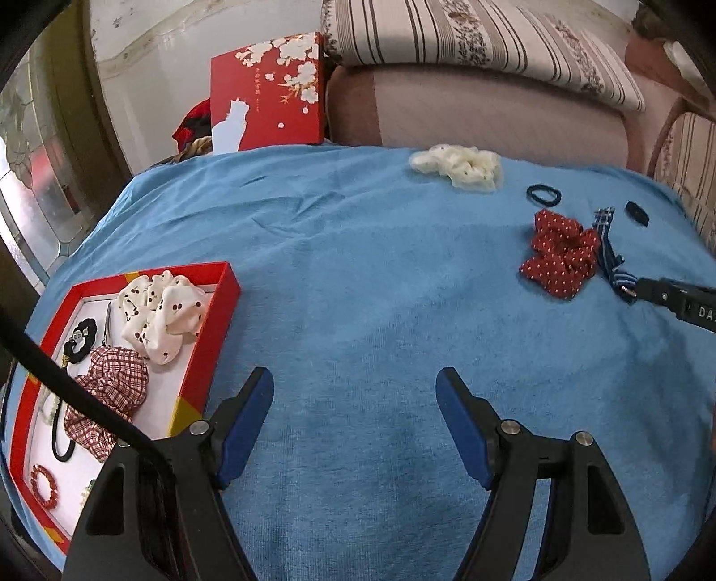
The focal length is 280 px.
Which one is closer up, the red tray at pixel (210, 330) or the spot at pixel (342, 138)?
red tray at pixel (210, 330)

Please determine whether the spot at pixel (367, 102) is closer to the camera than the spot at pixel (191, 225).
no

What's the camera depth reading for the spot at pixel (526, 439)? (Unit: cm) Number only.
6.1

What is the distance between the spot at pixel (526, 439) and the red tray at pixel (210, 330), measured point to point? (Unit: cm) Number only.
17.4

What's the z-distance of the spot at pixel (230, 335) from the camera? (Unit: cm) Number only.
18.2

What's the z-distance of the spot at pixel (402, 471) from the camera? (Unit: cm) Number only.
11.5

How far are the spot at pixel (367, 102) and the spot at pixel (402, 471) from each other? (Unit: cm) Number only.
54.1

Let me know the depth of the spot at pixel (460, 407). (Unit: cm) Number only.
8.1

